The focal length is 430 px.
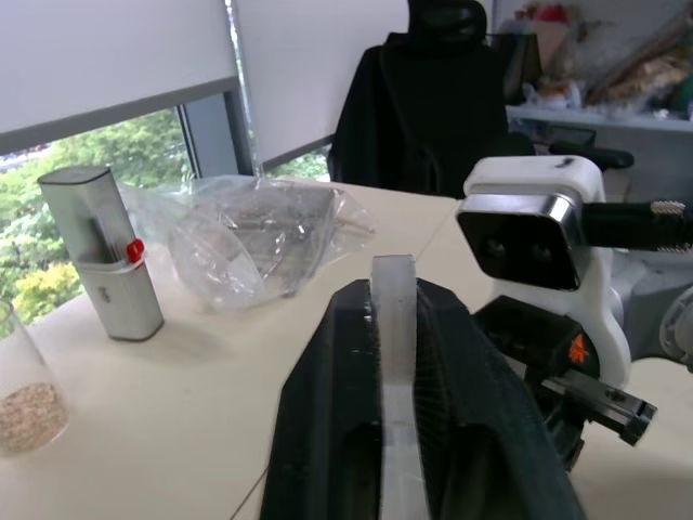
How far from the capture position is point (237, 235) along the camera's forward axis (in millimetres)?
490

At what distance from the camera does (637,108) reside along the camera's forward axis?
1.35 m

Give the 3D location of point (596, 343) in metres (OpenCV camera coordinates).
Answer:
(0.101, 0.033, 0.174)

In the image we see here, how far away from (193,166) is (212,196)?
0.71 meters

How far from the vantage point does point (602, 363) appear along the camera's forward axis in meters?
0.18

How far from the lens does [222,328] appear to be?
0.48 meters

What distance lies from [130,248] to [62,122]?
1.674 feet

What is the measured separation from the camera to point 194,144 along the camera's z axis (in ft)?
3.72

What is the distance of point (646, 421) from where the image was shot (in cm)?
13.8

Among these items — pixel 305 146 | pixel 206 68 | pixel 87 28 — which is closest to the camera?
pixel 87 28

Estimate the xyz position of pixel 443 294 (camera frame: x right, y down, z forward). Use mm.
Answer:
(20, 6, 89)

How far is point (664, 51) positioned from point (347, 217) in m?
1.36

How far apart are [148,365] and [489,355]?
0.44 m

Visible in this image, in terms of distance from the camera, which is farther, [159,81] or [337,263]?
[159,81]

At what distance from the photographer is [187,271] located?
45.3 cm

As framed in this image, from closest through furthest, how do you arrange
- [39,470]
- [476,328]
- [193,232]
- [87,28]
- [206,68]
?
[476,328], [39,470], [193,232], [87,28], [206,68]

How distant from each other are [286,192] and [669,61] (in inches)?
53.34

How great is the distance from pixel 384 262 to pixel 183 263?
0.40 meters

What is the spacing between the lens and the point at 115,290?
17.40 inches

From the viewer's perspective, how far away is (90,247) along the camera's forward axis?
0.42 m

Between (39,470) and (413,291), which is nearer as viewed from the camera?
(413,291)

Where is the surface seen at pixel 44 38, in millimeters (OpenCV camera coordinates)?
(-516, -384, 713)

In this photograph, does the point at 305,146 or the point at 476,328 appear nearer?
the point at 476,328
